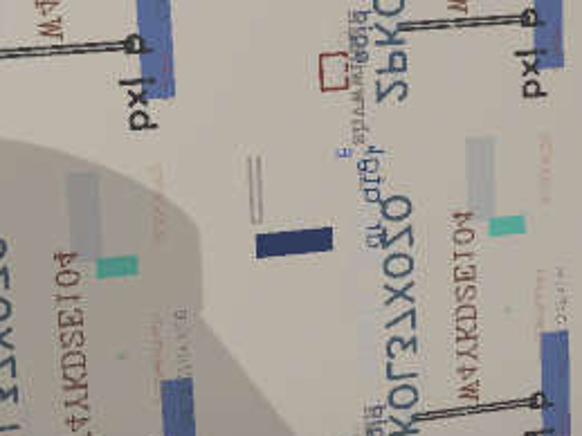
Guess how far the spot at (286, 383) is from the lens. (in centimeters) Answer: 44.3
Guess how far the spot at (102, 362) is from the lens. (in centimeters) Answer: 43.1
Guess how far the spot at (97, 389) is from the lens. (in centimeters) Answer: 43.2
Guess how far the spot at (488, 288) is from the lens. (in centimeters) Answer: 45.2
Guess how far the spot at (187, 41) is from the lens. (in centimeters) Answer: 42.4
